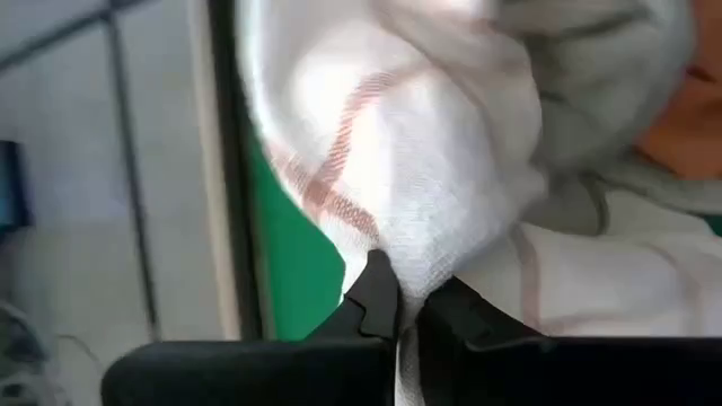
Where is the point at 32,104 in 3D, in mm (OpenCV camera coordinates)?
(-1769, -544, 1926)

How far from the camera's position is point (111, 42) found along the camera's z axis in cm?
166.3

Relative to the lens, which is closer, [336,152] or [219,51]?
[336,152]

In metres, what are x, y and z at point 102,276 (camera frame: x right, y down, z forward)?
(-1.293, 0.347, 1.782)

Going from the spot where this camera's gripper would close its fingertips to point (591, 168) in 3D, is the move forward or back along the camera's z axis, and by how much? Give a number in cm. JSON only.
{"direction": "forward", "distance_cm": 10.4}

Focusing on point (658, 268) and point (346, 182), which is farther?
point (658, 268)

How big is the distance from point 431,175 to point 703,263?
18.1cm

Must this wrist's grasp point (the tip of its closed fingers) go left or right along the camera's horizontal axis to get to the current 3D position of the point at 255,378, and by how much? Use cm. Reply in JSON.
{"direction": "left", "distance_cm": 2.1}

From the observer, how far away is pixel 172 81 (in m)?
1.532

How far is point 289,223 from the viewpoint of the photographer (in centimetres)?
30.7

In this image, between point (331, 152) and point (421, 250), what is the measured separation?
5.1 cm

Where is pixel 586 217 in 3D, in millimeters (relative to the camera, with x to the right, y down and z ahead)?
(134, 6, 219)

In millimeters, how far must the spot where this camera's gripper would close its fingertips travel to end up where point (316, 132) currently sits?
57

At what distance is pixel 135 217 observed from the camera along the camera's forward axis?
65.61 inches

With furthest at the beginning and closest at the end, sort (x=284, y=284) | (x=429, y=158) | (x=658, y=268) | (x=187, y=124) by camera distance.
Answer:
(x=187, y=124), (x=284, y=284), (x=658, y=268), (x=429, y=158)

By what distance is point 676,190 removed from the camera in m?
0.204

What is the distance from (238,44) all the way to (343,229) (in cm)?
27.4

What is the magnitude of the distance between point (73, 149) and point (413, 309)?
2.286m

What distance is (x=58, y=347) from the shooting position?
1.950 m

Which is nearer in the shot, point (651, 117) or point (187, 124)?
point (651, 117)

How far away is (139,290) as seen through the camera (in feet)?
5.528

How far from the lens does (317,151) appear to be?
0.428 ft

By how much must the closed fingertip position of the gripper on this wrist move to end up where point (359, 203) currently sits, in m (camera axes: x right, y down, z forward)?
(-0.012, -0.020, 0.005)

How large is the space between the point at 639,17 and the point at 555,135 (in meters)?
0.062

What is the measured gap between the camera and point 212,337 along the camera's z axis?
5.001 feet

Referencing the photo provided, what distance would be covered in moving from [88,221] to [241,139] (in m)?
1.947

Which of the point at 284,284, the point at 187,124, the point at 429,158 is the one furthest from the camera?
the point at 187,124
